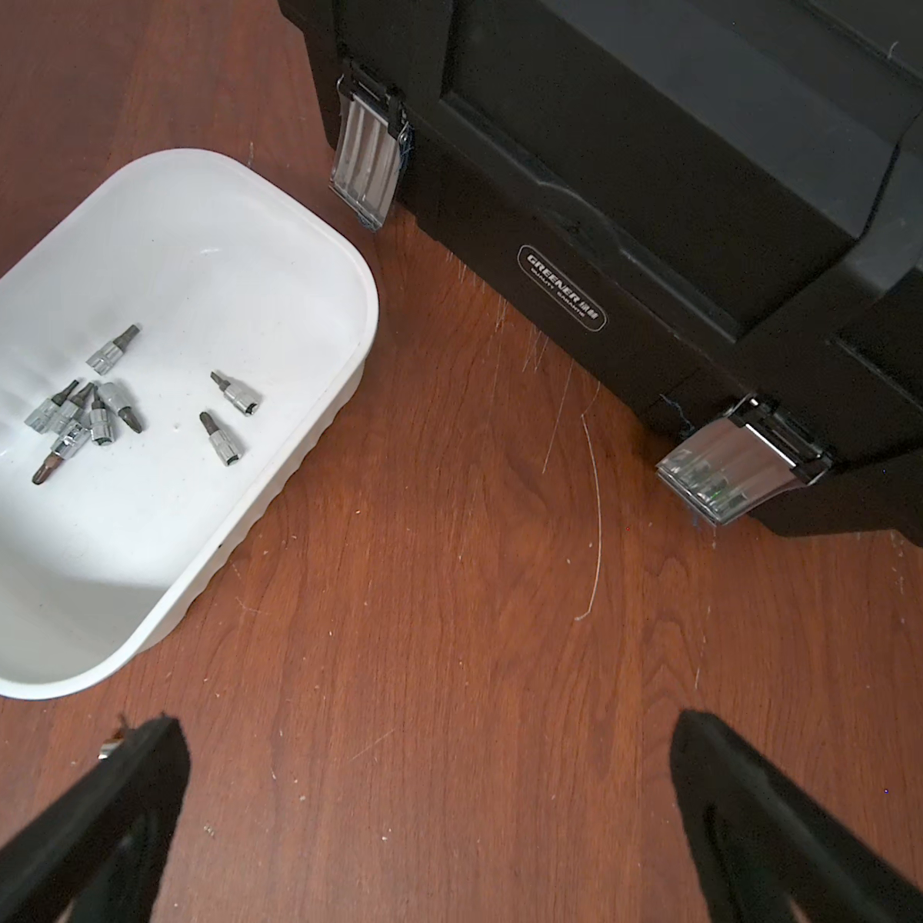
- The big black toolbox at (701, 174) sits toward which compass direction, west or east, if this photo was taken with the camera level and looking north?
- East.
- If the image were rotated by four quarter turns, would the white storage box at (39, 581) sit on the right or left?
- Left.
